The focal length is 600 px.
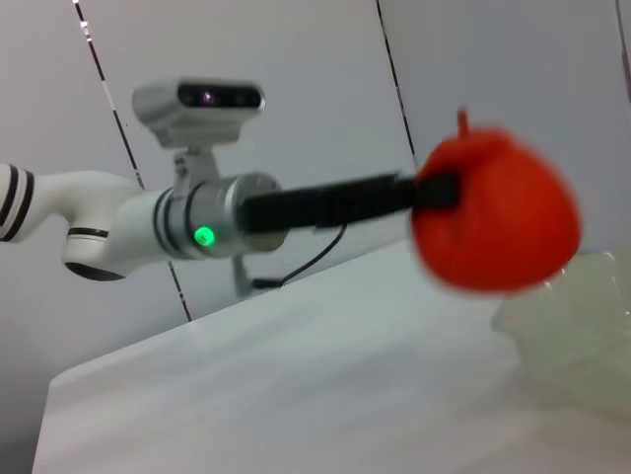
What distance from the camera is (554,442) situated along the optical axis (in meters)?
0.387

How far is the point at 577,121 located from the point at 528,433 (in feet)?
1.161

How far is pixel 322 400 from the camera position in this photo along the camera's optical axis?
525 millimetres

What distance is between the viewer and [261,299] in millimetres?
860

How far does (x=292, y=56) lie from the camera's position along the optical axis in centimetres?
86.2

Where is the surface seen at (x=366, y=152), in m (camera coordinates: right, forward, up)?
(0.068, 0.921, 0.132)

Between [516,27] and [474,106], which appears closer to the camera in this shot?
[516,27]

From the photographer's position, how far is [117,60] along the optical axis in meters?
0.789

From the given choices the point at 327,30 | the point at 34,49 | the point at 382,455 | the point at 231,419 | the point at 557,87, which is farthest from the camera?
the point at 327,30

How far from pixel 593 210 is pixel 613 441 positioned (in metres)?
0.331

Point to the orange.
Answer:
(493, 223)

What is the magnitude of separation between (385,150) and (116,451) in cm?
58.3

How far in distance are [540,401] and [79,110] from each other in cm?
65.3

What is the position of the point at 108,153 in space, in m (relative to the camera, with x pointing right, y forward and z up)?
(-0.285, 0.803, 0.113)

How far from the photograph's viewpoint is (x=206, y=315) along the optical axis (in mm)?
874

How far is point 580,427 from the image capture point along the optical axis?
395mm

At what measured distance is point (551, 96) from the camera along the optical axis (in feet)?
2.103

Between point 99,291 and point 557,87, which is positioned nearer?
point 557,87
